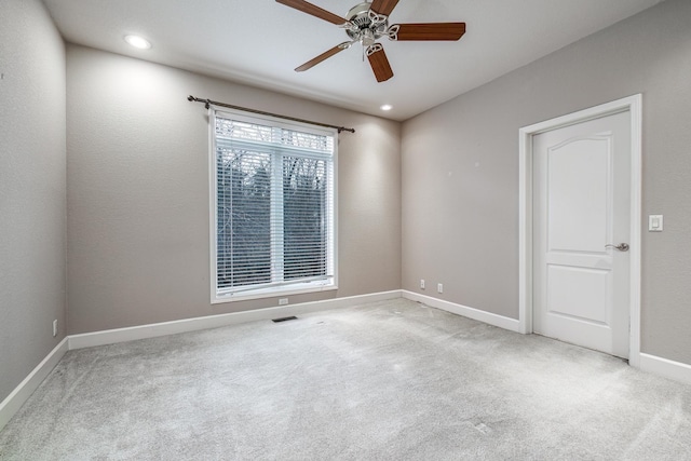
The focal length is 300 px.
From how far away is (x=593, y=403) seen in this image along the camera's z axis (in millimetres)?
1933

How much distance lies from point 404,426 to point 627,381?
5.95 feet

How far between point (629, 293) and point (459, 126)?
8.24ft

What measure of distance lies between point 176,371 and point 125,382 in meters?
0.33

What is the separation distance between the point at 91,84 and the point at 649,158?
491 cm

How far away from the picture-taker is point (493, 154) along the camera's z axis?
3.52 meters

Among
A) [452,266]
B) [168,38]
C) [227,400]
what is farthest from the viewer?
[452,266]

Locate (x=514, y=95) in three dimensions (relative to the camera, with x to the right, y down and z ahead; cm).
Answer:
(185, -148, 329)

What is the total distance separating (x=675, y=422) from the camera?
173 cm

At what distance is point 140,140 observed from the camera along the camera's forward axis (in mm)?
3066

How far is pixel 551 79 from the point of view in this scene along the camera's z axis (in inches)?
117

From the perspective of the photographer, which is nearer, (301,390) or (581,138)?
(301,390)

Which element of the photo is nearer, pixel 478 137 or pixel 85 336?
pixel 85 336

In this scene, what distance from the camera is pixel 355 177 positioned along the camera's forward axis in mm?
4441

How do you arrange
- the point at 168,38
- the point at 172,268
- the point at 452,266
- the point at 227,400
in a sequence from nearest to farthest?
the point at 227,400, the point at 168,38, the point at 172,268, the point at 452,266

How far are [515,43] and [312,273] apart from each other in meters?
3.40

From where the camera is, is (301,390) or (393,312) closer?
(301,390)

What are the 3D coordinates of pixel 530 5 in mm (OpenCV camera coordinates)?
(1435, -1740, 2326)

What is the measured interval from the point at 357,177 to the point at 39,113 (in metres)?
3.32

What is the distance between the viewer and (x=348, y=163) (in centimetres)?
438

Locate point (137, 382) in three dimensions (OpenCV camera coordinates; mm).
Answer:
(-1530, 1120, 2209)

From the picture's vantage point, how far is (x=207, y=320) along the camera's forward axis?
3408mm

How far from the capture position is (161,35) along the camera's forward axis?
2691mm
